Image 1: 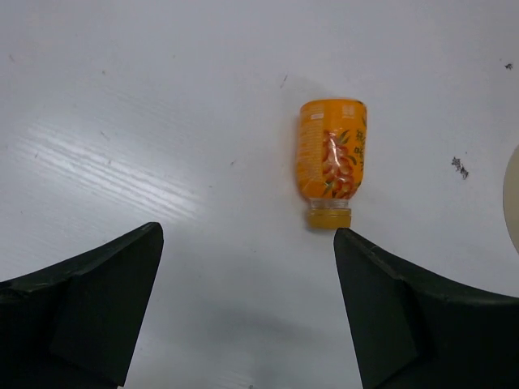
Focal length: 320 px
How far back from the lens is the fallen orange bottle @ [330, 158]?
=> approx. 27.4 centimetres
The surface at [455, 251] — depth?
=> approx. 36.8 centimetres
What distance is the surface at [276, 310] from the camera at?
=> approx. 30.6 centimetres
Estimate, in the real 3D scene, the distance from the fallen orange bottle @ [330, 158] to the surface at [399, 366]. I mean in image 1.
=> approx. 20.9 centimetres
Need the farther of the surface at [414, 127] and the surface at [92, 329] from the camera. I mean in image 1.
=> the surface at [414, 127]
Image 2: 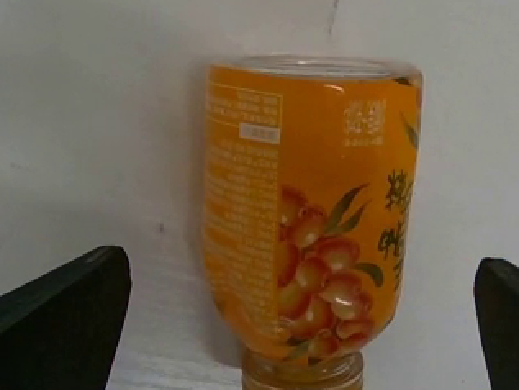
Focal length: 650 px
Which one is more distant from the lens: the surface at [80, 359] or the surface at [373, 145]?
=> the surface at [373, 145]
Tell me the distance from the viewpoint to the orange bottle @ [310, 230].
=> approx. 16.8 centimetres
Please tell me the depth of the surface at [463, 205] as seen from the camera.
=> approx. 25.9 centimetres
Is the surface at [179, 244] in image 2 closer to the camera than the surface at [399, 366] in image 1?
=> no
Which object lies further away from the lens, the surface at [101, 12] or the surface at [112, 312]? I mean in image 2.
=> the surface at [101, 12]
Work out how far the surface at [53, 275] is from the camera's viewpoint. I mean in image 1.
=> approx. 8.4 centimetres
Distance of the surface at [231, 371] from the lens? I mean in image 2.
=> approx. 23.3 centimetres
